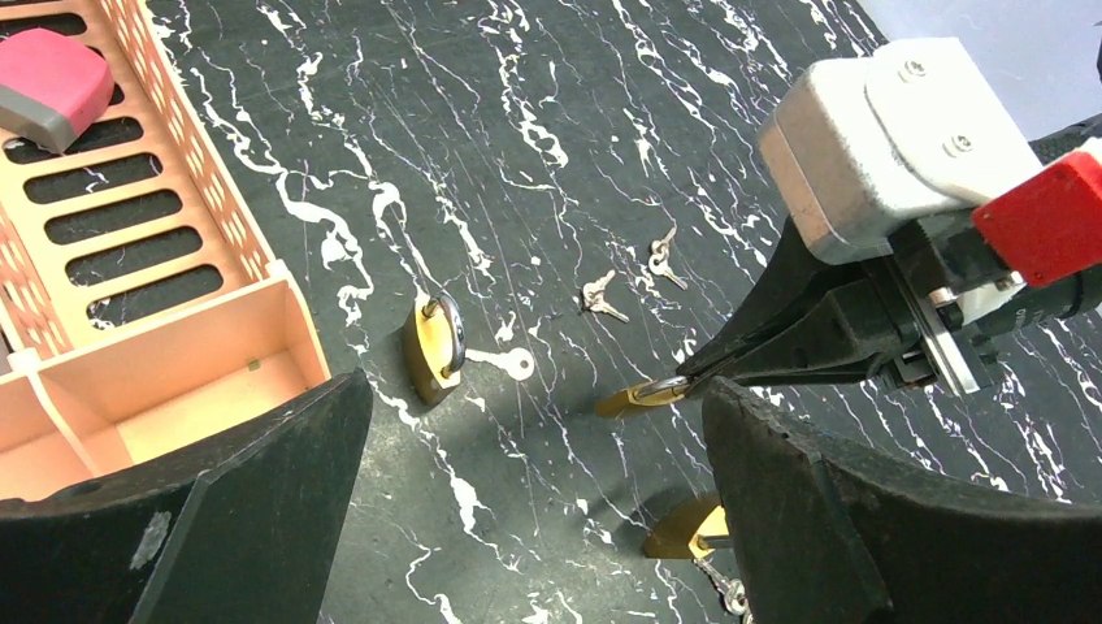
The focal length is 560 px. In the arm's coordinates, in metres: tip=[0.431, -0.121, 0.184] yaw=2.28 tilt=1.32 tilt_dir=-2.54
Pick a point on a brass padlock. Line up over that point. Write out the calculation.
Brass padlock: at (434, 350)
Where the gripper would land: (413, 473)
Offset right in the picture ≈ -0.003 m
Offset up in the picture ≈ 0.054 m
Picture right, in the arm's axes = (cos(yaw), sin(yaw)) = (cos(2.28), sin(2.28)) = (-0.651, 0.759)
Picture up, in the arm's axes = (-sin(yaw), cos(yaw)) = (-0.759, -0.651)
Move = offset right · picture right + offset up · picture up = -0.003 · (-0.651, 0.759) + 0.054 · (-0.759, -0.651) = (-0.039, -0.037) m
Target = tip + move = (0.431, -0.121) + (-0.039, -0.037) = (0.392, -0.158) m
Distance to move = √((-0.039)² + (-0.037)²) = 0.054 m
Lined up already (within 0.02 m)? 0.054 ≥ 0.02, so no
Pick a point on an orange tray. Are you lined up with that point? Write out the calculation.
Orange tray: at (116, 393)
Where the gripper would land: (413, 473)
Offset right in the picture ≈ -0.128 m
Offset up in the picture ≈ 0.017 m
Picture right, in the arm's axes = (cos(yaw), sin(yaw)) = (cos(2.28), sin(2.28)) = (-0.651, 0.759)
Picture up, in the arm's axes = (-sin(yaw), cos(yaw)) = (-0.759, -0.651)
Move = offset right · picture right + offset up · picture up = -0.128 · (-0.651, 0.759) + 0.017 · (-0.759, -0.651) = (0.070, -0.108) m
Target = tip + move = (0.431, -0.121) + (0.070, -0.108) = (0.501, -0.229) m
Distance to move = √(0.070² + (-0.108)²) = 0.129 m
Lined up (within 0.02 m)? 0.129 ≥ 0.02, so no
